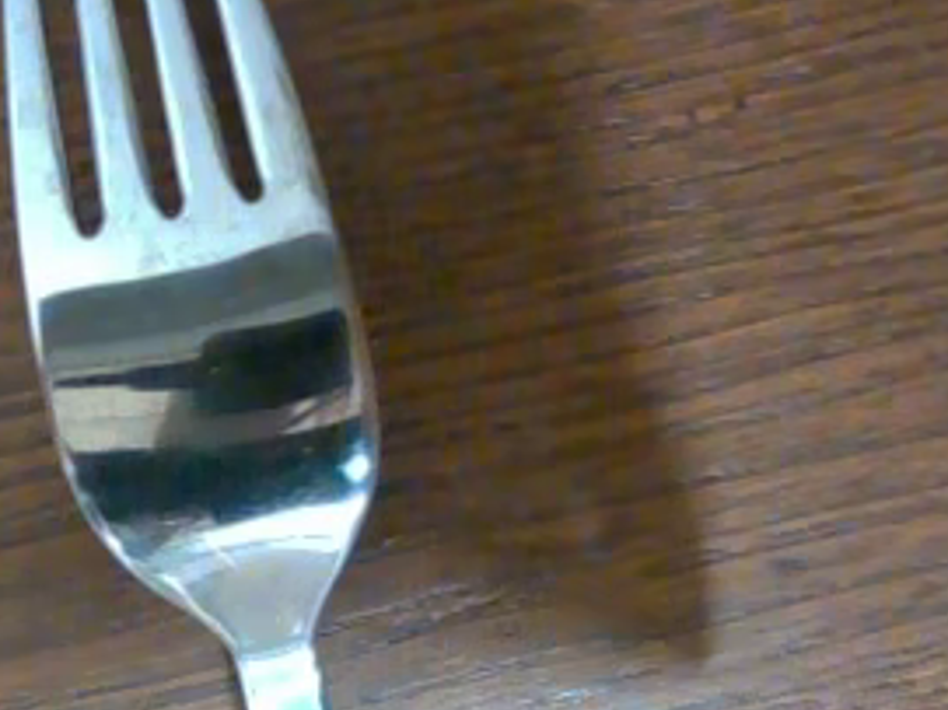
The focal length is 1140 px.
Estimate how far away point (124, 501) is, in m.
0.092
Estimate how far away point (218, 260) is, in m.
0.090
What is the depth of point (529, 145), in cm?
10.7
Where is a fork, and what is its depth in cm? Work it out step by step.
Pixel: (197, 323)
Edges: (93, 526), (376, 463)
Size in pixels = √((376 − 93)² + (526 − 463)²) = 290 px
Real size ≈ 2.4 cm
Distance from the camera = focal length × real size / size in pixels = 1140 × 2.4 / 290 = 9.4 cm
